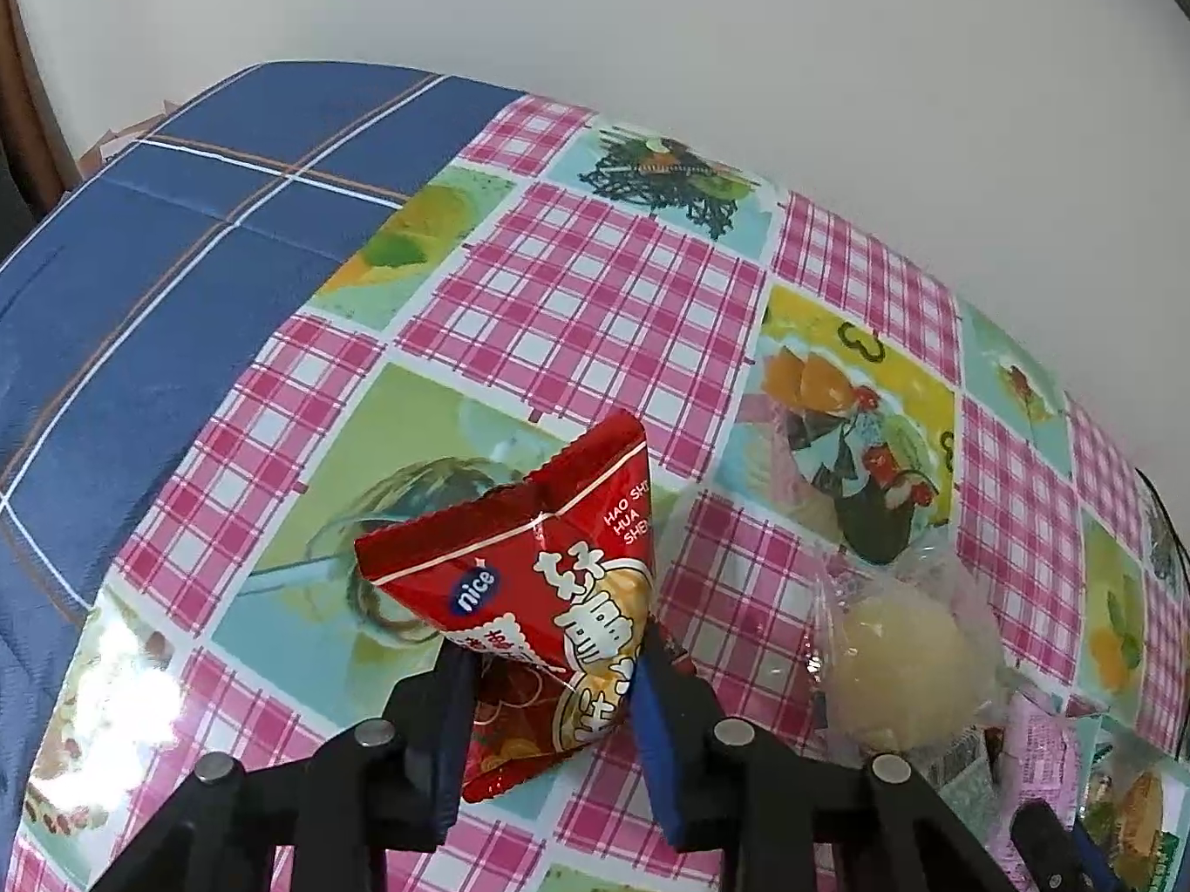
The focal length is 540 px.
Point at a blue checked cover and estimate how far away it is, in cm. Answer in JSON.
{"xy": [112, 316], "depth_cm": 18.2}
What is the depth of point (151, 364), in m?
0.17
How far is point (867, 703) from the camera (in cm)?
12.2
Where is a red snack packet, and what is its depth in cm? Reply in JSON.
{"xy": [540, 586], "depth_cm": 10.1}
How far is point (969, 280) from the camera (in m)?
0.24
